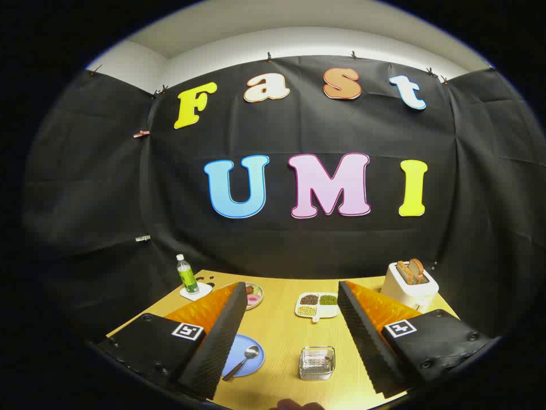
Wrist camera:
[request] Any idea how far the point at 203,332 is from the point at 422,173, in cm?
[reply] Somewhere around 93.1 cm.
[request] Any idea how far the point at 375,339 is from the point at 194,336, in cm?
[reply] Somewhere around 8.5 cm.
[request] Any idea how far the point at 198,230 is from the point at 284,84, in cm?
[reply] Somewhere around 92.4 cm.
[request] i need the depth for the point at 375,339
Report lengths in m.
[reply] Roughly 0.054 m from the viewpoint.
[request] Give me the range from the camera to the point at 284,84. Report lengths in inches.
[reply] It's 28.2 in away.
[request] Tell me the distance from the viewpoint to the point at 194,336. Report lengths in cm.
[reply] 6.0 cm, roughly.
